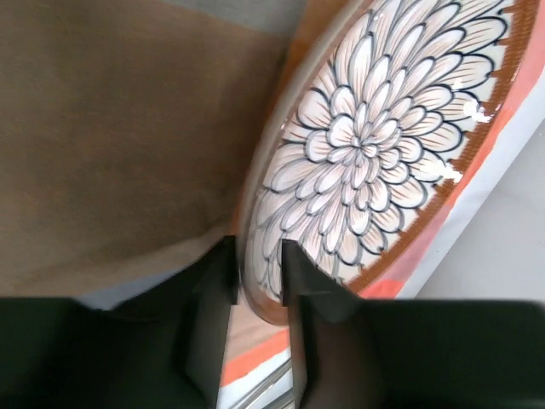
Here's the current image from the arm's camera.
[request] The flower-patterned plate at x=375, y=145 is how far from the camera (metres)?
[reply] 0.197 m
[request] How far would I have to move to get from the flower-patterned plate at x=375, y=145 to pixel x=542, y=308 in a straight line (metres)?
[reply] 0.174 m
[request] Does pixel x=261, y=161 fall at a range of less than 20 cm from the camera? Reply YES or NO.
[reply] YES
